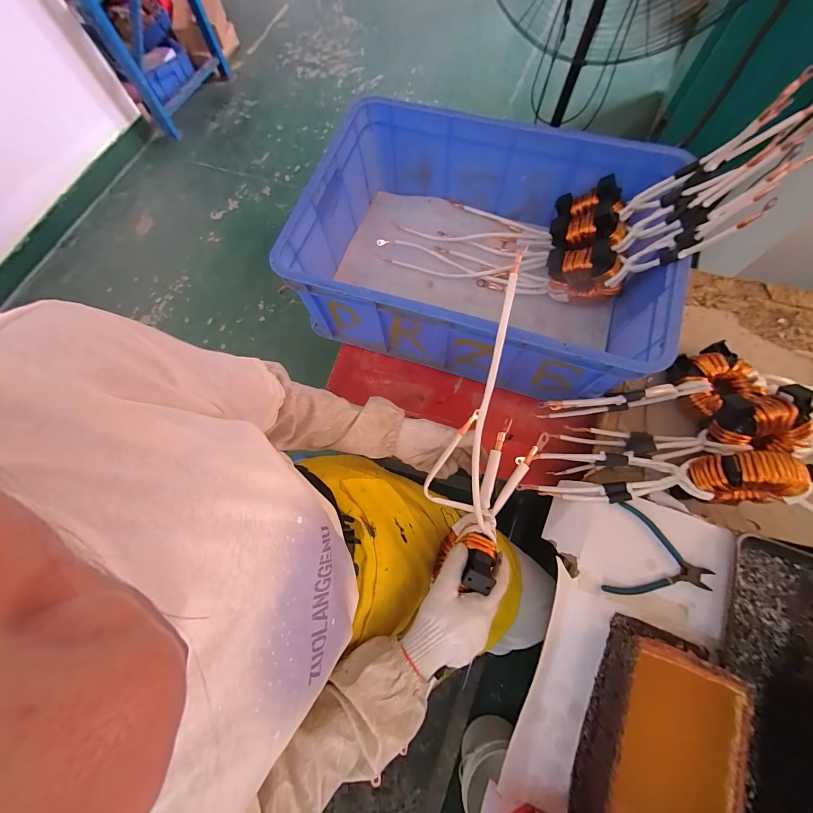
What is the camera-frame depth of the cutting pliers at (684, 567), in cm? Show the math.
Edges: (600, 588), (711, 588)
Real size parallel to the image plane ≈ 15.8 cm
Size in pixels = 711 - 600 = 111 px
Focal length ≈ 340 px
Depth = focal length · real size / size in pixels = 340 · 15.8 / 111 = 48.4 cm
